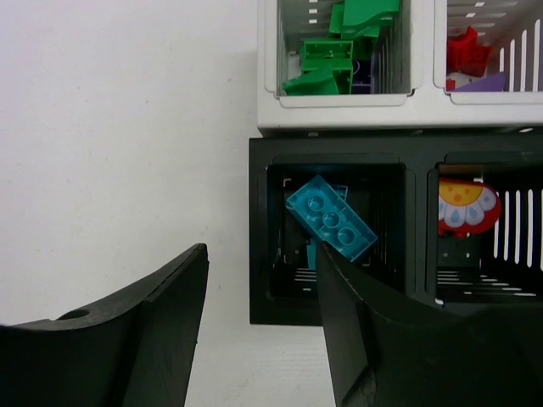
Query: Counting pixel columns from the left edge, does the purple lego located at (x=493, y=84) sit in a lower-numbered column than the green lego located at (x=316, y=82)?
Result: no
Query: Suppose the purple lego located at (x=493, y=84) is centered in the frame; which way should the camera turn to center the green lego located at (x=316, y=82) instead, left or right?
Result: left
